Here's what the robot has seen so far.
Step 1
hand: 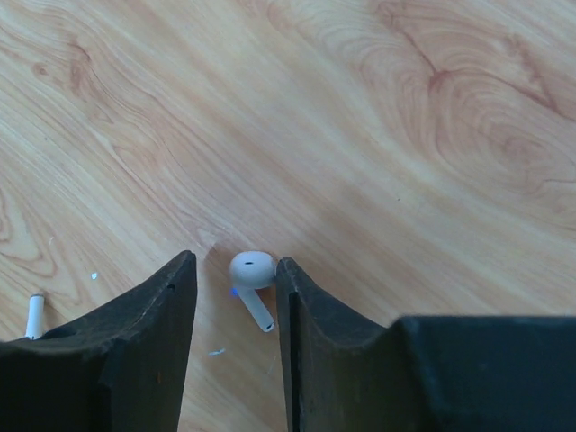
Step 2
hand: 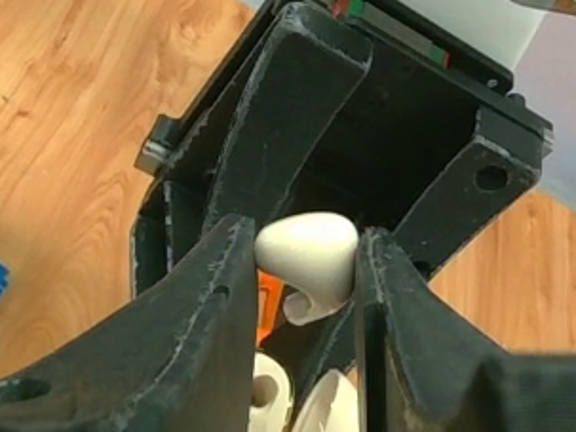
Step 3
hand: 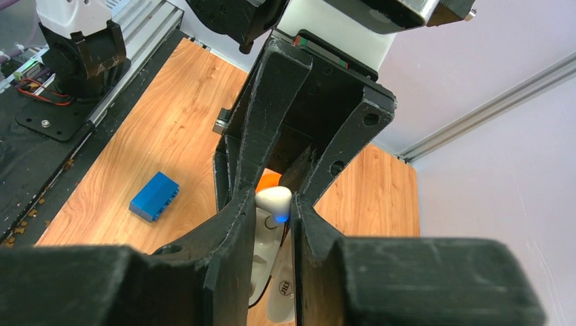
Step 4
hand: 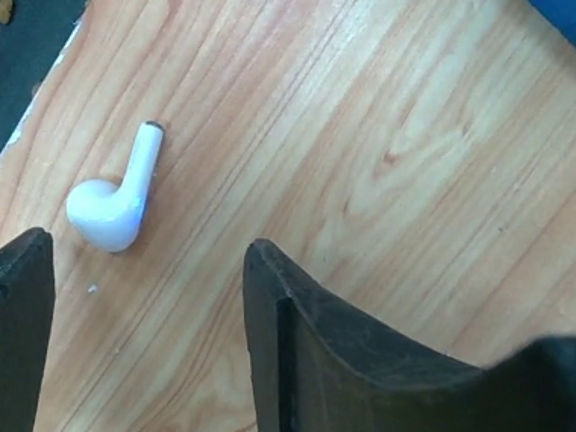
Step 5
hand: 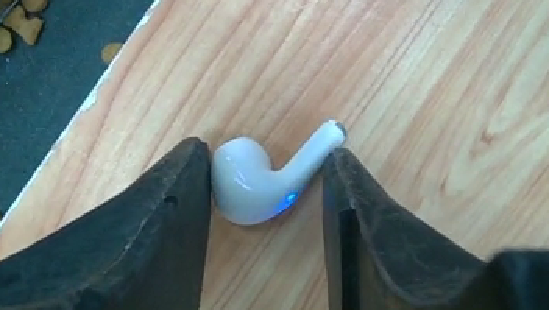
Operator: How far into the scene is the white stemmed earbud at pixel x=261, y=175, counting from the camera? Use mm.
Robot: 150
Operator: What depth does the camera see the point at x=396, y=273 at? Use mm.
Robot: 80
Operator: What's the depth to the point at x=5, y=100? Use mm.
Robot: 175
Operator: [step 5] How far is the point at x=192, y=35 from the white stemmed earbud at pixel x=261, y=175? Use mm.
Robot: 36
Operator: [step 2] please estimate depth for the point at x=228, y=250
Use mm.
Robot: 131
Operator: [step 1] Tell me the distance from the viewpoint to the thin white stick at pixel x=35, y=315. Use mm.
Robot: 158
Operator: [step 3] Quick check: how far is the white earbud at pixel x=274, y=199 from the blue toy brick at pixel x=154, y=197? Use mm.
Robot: 357
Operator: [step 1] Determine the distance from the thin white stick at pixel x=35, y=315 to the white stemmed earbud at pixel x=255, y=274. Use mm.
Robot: 98
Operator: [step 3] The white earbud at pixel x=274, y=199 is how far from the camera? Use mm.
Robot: 133
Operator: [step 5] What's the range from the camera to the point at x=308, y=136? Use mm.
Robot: 154
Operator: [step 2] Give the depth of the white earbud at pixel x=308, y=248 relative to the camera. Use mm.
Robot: 134
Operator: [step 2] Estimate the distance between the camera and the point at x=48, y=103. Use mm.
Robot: 587
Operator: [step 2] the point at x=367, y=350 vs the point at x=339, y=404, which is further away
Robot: point at x=339, y=404
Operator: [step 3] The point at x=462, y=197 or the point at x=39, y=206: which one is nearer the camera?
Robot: point at x=39, y=206
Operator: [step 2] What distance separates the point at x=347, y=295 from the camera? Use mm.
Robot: 139
